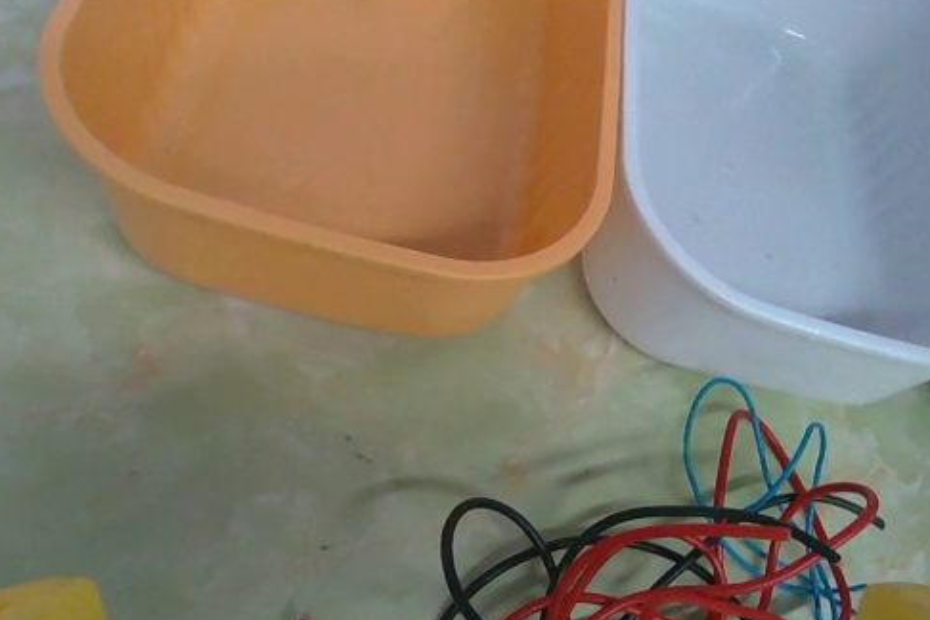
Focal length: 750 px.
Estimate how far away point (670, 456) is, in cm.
26.8
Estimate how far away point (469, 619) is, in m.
0.211
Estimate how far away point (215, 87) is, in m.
0.281
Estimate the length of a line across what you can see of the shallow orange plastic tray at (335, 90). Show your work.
True span ≈ 16.4 cm
Edges: (50, 107), (617, 107)
Apparent span = 617 - 50 = 567 px
